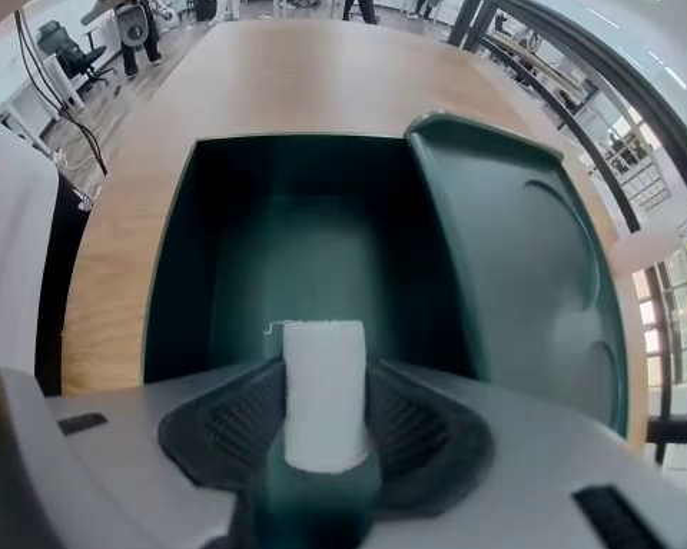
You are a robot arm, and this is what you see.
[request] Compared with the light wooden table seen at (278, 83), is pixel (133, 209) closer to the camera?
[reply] yes
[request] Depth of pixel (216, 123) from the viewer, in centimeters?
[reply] 16.8 cm
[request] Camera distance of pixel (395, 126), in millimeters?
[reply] 202 mm
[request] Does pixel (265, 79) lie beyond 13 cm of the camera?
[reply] yes
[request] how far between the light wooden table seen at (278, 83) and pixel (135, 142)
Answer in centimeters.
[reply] 18.3 cm
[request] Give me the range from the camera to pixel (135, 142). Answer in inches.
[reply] 5.8 in
